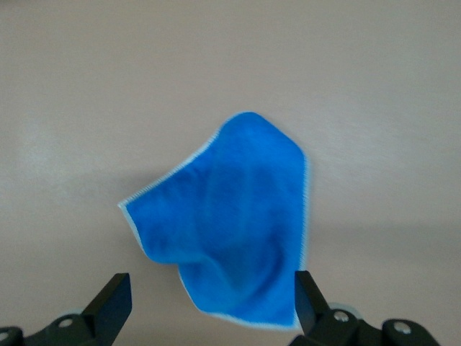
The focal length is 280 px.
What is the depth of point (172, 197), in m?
0.305
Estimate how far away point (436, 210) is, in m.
0.277
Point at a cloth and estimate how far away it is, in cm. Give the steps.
Pixel: (225, 216)
Edges: (184, 283), (307, 189)
Apparent size = sqrt((307 - 184)^2 + (283 - 189)^2) = 155 px
Actual size ≈ 16.3 cm
Distance from the camera = focal length * actual size / apparent size = 280 * 16.3 / 155 = 29.4 cm
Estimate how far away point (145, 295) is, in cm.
31.6
